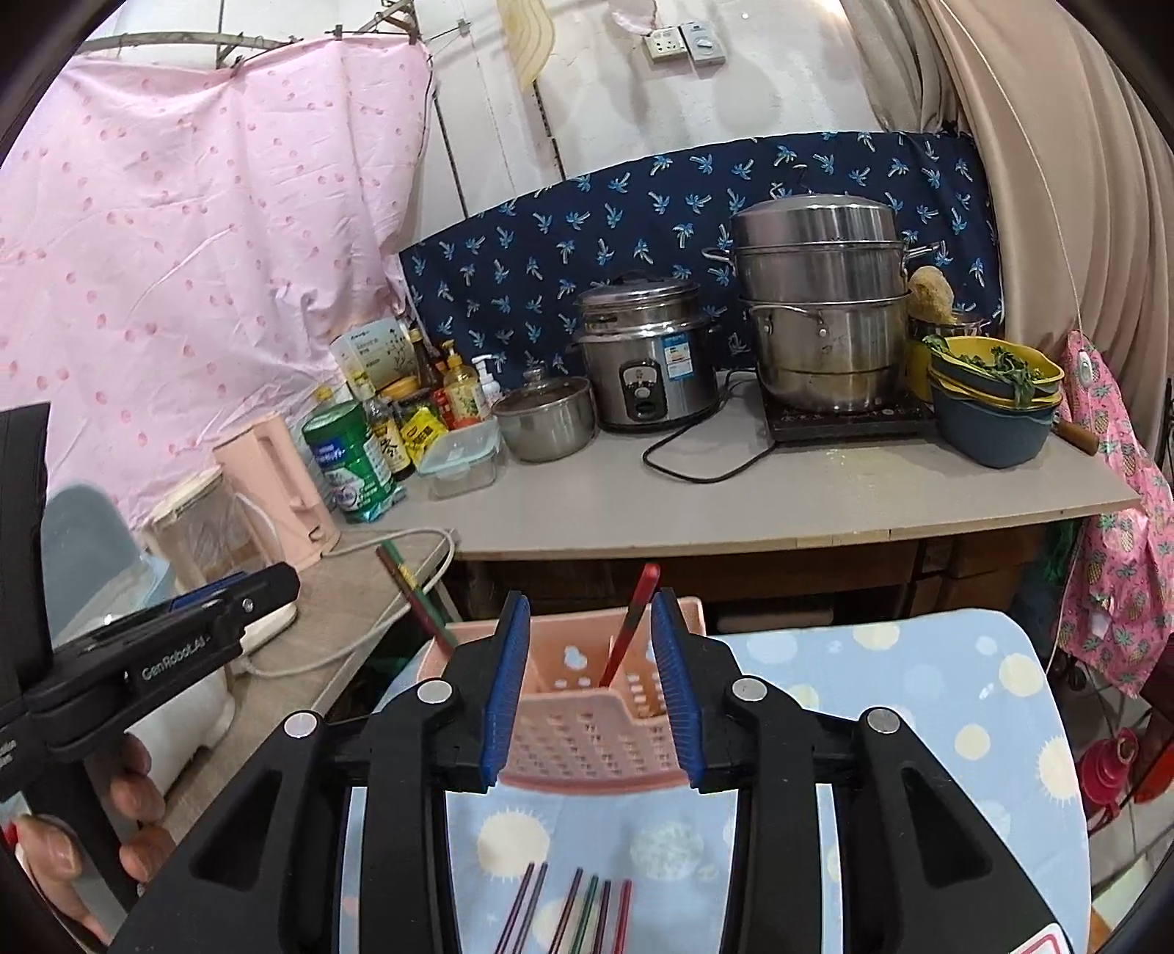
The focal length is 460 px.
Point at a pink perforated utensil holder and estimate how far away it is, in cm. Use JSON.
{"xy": [580, 740], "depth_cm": 26.3}
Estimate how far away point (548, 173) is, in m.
0.918
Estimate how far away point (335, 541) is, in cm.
66.7
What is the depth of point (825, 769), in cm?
6.1
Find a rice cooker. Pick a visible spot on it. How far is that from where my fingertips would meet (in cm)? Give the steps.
Where the fingertips would meet: at (594, 618), depth ≈ 12.9 cm
Rice cooker: at (642, 339), depth ≈ 71.2 cm
Ahead = object depth - fingertip depth = 71.2 - 12.9 = 58.3 cm
Right of the fingertips ≈ 8.3 cm
Down from the fingertips ≈ -28.8 cm
Straight-line distance = √(ahead² + right² + down²) = √(58.3² + 8.3² + (-28.8)²) = 65.6 cm
